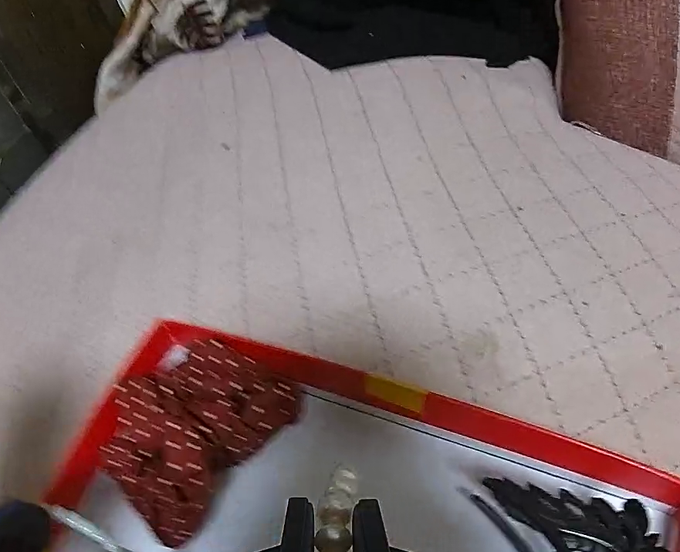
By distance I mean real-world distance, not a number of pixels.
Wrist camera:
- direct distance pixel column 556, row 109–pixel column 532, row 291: 21.8 cm
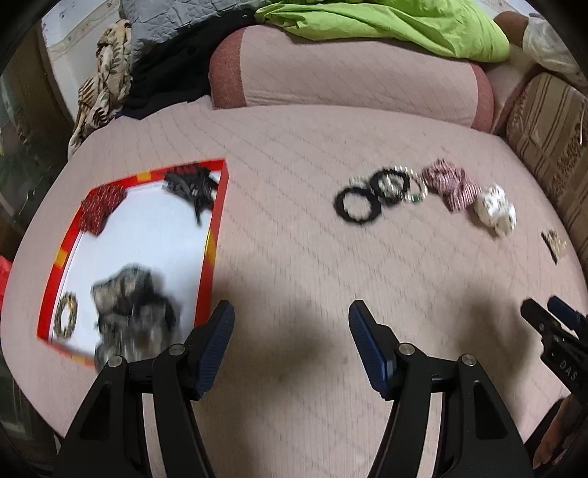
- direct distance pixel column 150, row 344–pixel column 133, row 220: 19.3 cm
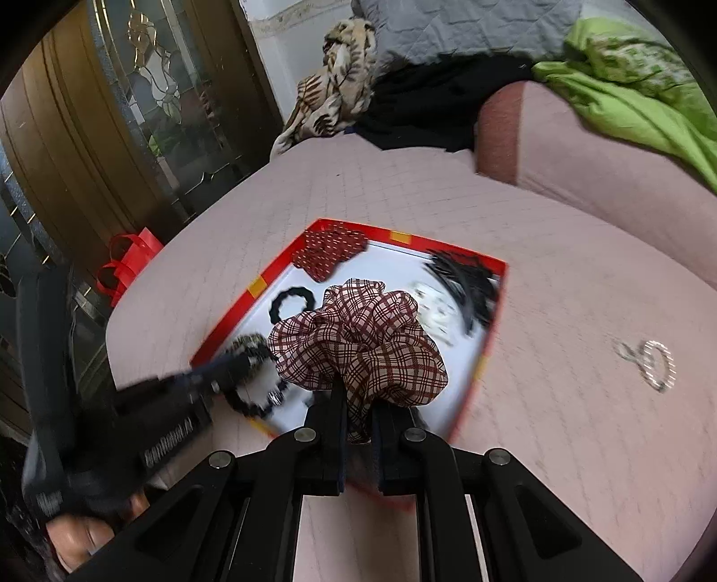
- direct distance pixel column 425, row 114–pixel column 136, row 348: 73.0 cm
